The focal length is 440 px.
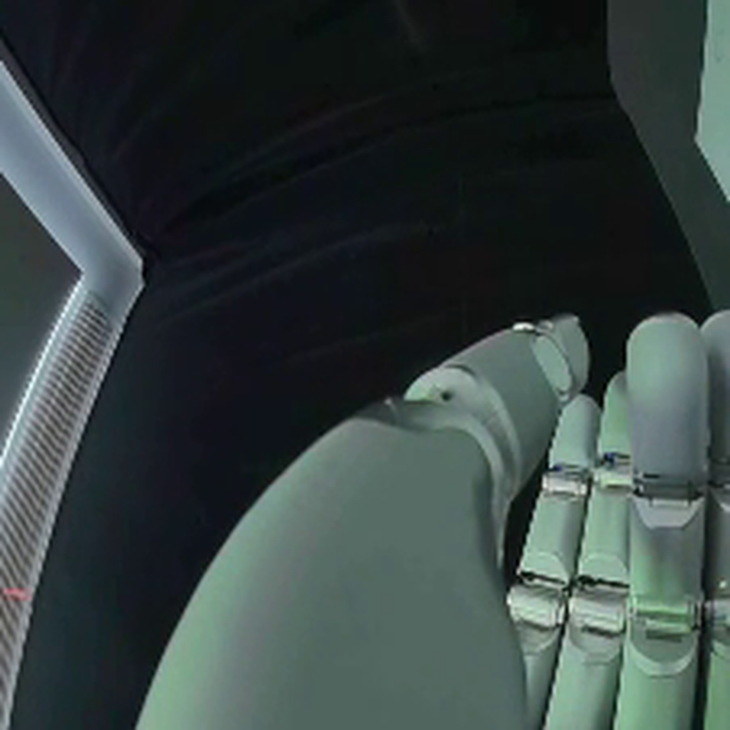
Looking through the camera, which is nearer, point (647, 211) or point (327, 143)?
point (647, 211)

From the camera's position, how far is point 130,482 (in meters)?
1.153

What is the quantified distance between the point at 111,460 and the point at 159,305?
524 millimetres

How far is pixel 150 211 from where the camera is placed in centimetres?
179.6

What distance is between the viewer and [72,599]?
1038 millimetres

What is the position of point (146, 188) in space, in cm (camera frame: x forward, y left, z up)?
(174.3, 91.7, 62.0)

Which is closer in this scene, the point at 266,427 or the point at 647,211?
the point at 647,211

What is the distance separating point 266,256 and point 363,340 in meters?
0.537

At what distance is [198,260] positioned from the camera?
1.598 m

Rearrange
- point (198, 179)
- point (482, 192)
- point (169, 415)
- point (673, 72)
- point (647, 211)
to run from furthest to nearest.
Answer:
point (198, 179) → point (169, 415) → point (482, 192) → point (647, 211) → point (673, 72)

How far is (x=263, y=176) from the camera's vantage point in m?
1.520

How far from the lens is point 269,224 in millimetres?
1380

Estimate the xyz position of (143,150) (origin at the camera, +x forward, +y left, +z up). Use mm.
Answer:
(1646, 893, 719)

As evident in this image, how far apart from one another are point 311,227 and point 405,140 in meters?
0.319

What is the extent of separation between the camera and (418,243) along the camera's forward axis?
0.950 m

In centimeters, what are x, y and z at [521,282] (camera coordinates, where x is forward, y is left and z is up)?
(75.6, -27.5, 12.7)

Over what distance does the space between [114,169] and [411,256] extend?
1.516 m

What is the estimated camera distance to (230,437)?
0.992 metres

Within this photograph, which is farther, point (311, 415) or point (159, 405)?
point (159, 405)

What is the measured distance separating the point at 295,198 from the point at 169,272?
673 millimetres

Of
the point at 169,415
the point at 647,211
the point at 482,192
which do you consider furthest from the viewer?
the point at 169,415

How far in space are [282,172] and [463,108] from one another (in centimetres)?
63.8

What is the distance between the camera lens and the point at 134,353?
1.569 m
